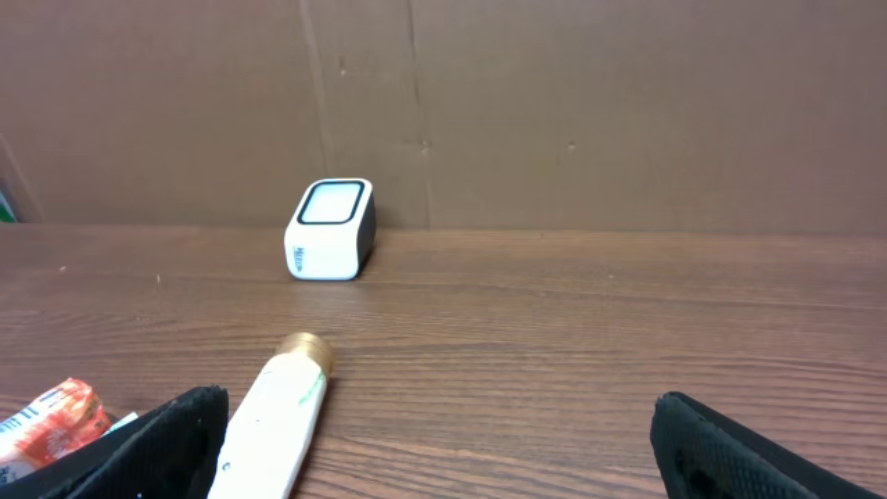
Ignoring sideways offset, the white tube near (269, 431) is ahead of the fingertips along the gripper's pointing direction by 14.2 cm.
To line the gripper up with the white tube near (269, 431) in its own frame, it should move 11.1 cm to the left and 15.8 cm down.
